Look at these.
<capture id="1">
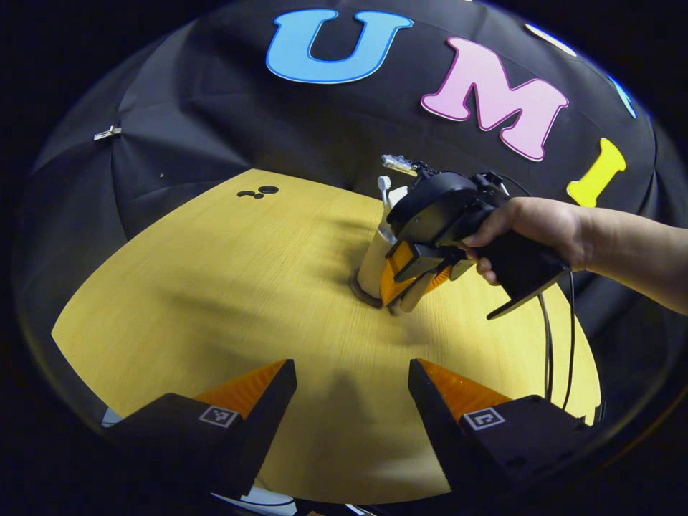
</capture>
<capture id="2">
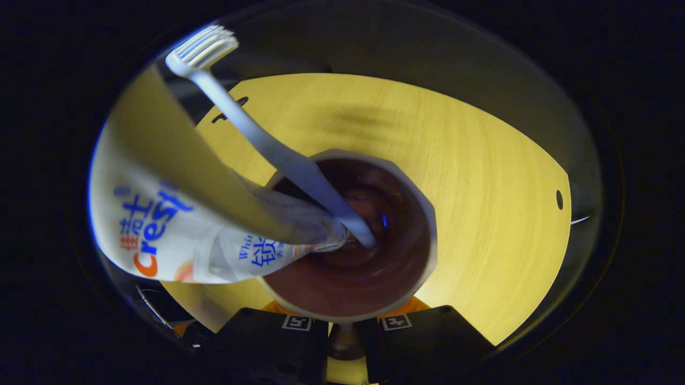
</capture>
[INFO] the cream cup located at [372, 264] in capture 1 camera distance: 295 mm
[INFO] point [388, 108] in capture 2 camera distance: 249 mm
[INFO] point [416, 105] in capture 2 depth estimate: 244 mm
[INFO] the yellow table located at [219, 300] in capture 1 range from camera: 259 mm
